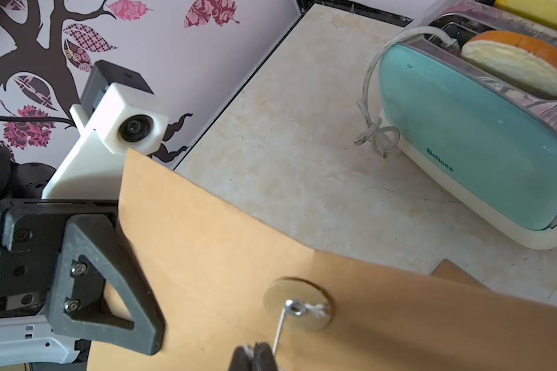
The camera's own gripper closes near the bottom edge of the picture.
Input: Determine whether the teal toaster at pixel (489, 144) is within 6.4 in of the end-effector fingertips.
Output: nope
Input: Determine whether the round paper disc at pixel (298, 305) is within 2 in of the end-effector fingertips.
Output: yep
